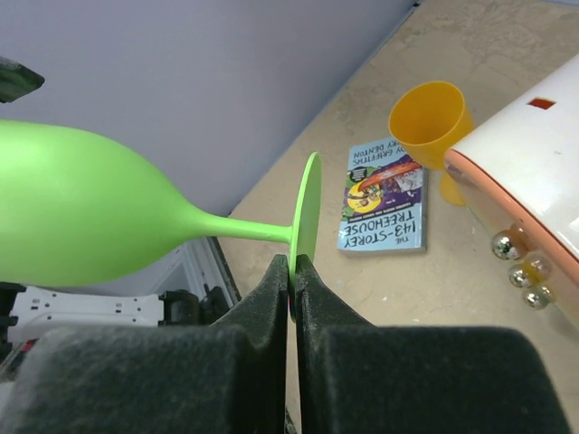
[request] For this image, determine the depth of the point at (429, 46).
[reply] 25.3 inches.
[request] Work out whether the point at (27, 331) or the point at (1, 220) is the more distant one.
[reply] The point at (27, 331).
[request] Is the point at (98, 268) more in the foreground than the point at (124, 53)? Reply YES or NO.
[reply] YES.
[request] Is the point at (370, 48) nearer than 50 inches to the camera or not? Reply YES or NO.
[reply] YES.
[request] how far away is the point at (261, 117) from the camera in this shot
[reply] 30.0 inches.
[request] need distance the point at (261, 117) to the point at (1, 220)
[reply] 26.1 inches.
